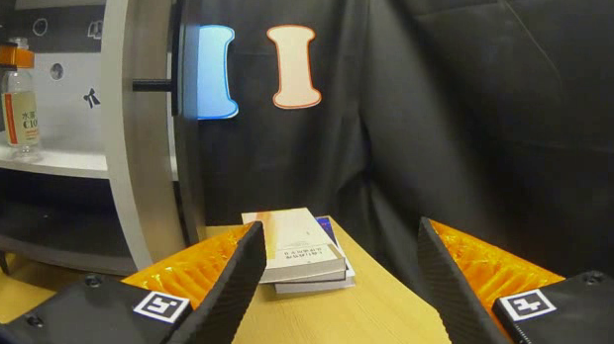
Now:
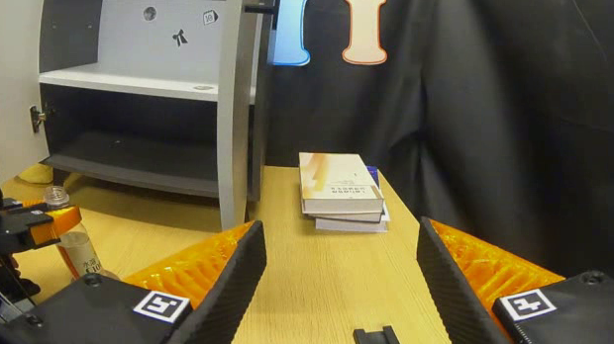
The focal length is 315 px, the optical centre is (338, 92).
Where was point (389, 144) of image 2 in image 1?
[336, 189]
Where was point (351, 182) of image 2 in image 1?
[304, 243]
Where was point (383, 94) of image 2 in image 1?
[321, 137]
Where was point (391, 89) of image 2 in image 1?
[329, 131]
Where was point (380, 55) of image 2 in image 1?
[314, 97]
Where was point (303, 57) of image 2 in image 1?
[231, 108]
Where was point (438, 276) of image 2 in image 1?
on the gripper
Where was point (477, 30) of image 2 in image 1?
[414, 57]
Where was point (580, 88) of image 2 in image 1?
[538, 109]
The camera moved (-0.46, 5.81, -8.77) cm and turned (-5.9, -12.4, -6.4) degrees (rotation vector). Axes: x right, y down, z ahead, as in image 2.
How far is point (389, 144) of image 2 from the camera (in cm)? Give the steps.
Same point in image 1: (336, 189)
Lens distortion: too large to triangulate
Depth ≈ 128.2 cm
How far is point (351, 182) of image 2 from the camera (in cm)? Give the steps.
Same point in image 1: (304, 243)
Lens distortion: too large to triangulate
Depth ≈ 76.5 cm
